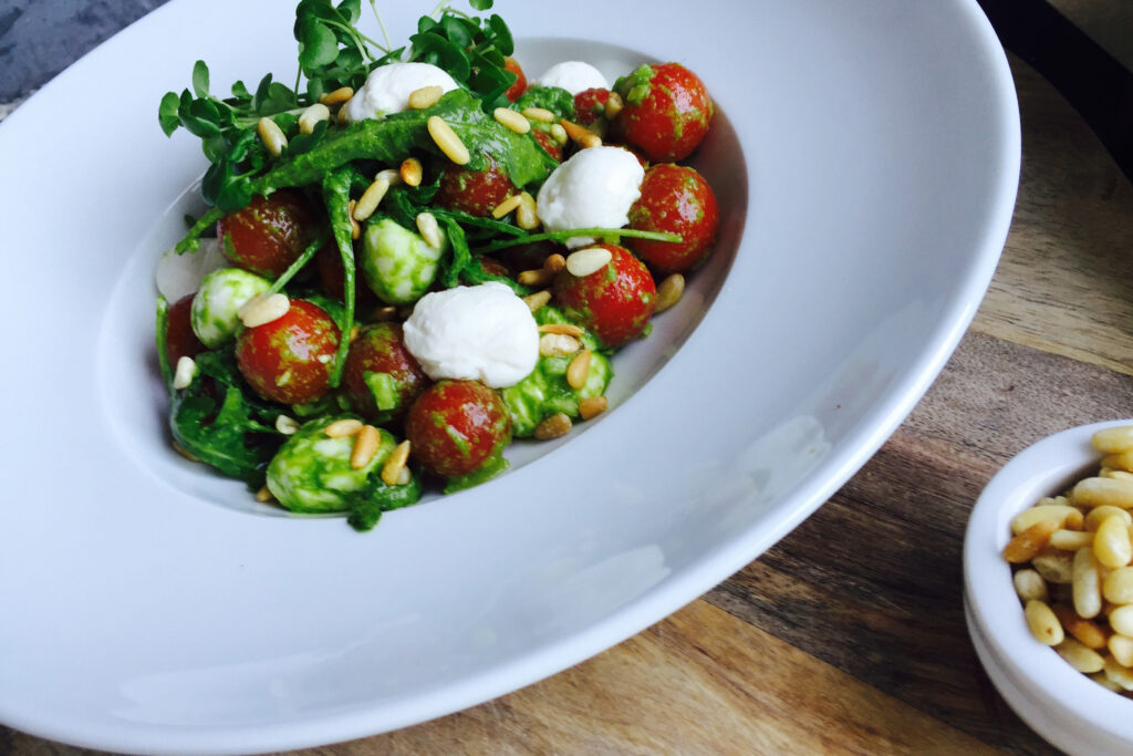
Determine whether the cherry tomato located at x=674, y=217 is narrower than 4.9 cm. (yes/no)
Yes
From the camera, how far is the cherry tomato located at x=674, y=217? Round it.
It's 33 cm away.
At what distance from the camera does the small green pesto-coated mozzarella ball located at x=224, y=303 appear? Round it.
Somewhere near 32 cm.
